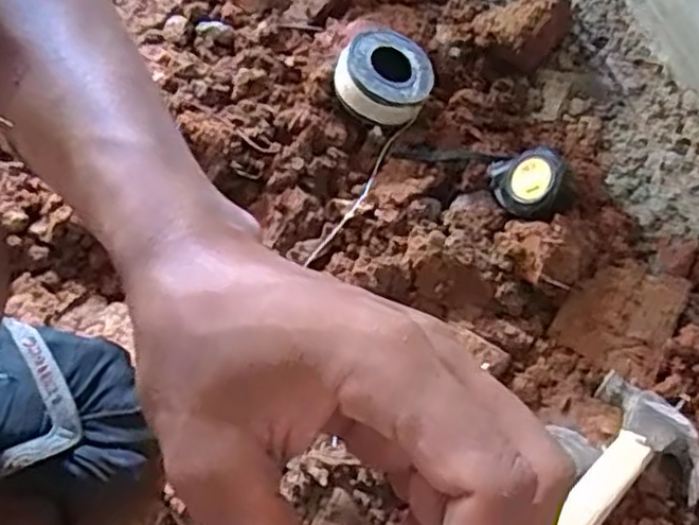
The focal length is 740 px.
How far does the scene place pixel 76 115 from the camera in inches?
10.83

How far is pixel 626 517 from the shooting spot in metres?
0.529

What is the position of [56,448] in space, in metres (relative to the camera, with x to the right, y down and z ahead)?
(-0.193, 0.123, 0.526)

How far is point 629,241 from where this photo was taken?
62.3cm

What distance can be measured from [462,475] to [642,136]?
0.582 m

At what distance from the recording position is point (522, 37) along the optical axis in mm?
690

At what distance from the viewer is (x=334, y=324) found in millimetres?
200

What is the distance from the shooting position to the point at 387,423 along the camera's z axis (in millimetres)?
193

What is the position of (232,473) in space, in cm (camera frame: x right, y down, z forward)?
(-3.1, 5.7, 20.8)

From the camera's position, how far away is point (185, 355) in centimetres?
21.7

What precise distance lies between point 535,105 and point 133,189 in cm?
55.4

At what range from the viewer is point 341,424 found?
25.4cm

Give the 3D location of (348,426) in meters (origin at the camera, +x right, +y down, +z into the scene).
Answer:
(0.001, 0.055, 0.253)

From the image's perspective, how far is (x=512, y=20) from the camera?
2.335 feet
